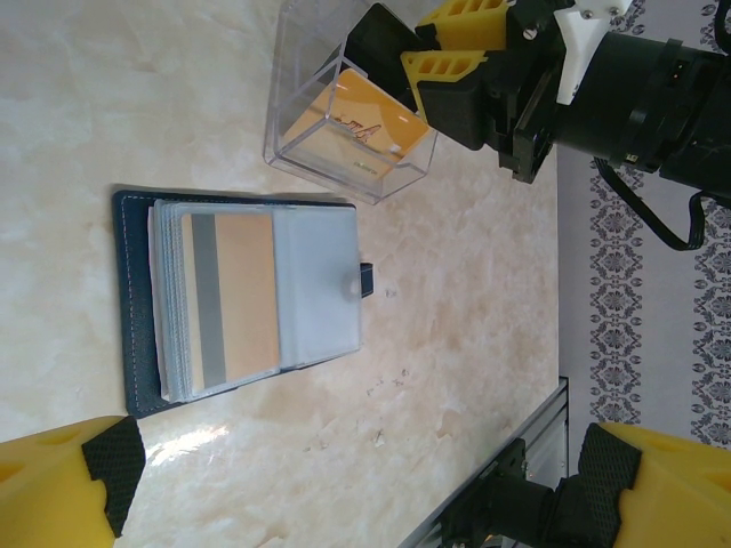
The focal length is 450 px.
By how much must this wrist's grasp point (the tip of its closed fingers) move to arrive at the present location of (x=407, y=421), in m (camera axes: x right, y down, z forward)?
(0.041, 0.088, 0.287)

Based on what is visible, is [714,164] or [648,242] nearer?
[714,164]

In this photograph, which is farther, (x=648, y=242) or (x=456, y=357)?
(x=648, y=242)

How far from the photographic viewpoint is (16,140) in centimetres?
17.0

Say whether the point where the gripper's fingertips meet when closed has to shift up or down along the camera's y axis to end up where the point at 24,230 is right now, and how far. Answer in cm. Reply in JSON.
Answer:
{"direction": "up", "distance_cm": 5.3}

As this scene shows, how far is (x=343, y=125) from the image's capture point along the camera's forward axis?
267 mm

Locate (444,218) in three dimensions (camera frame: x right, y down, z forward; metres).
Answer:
(0.081, -0.055, 0.421)

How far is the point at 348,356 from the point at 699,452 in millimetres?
257

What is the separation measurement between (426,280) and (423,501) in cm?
20.1

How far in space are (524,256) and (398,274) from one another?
28.5cm

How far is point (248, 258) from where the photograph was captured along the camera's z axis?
23.8cm

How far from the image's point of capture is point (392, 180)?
1.167ft

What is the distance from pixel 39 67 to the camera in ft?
0.57

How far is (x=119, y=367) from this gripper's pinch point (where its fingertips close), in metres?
0.15

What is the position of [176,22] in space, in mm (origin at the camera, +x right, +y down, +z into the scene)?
(-88, -125, 217)

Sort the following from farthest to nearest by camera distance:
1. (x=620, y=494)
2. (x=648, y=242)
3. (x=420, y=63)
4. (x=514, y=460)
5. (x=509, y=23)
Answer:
(x=648, y=242) > (x=514, y=460) > (x=420, y=63) > (x=509, y=23) > (x=620, y=494)

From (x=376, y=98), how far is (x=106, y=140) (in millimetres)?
144

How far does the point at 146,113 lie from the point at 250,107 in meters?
0.06

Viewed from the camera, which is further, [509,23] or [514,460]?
[514,460]

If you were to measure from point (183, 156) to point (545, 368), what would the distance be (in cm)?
59.5

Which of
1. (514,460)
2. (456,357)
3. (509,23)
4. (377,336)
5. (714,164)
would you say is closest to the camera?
(714,164)

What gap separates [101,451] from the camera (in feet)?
0.26

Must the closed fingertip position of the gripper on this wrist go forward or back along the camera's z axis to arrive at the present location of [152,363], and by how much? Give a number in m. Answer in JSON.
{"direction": "forward", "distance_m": 0.112}

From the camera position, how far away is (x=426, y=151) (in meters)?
0.39

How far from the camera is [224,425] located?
24.4 cm

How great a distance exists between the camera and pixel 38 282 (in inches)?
6.95

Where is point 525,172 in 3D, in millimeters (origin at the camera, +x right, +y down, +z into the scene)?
(89, -56, 237)
